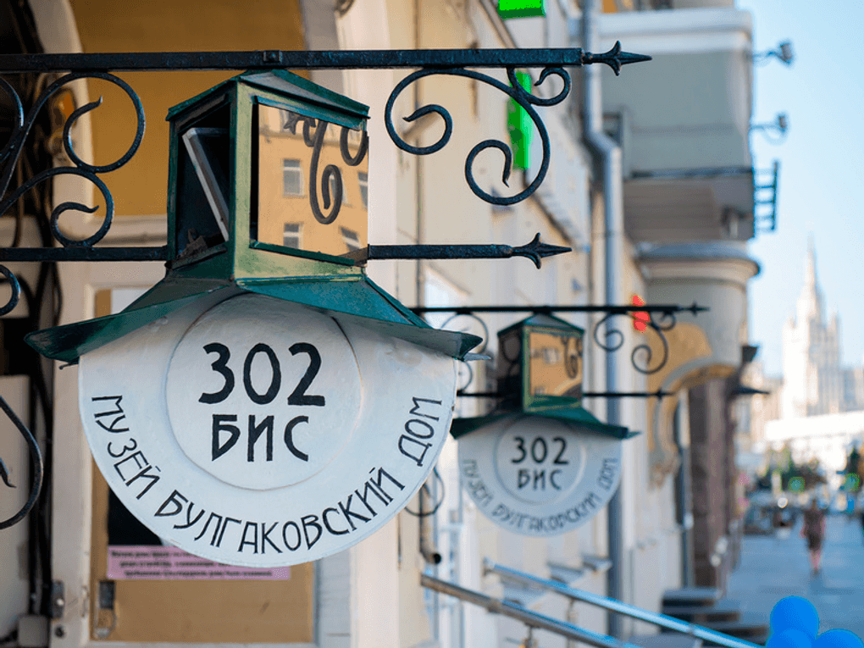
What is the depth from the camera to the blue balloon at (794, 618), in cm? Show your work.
Edges: (769, 616), (819, 617)
Actual span across the view: about 18.3 cm
Apparent span = sqrt((819 - 769)^2 + (617 - 616)^2) = 50 px
Focal length: about 1080 px
Depth = focal length * actual span / apparent span = 1080 * 18.3 / 50 = 395.3 cm
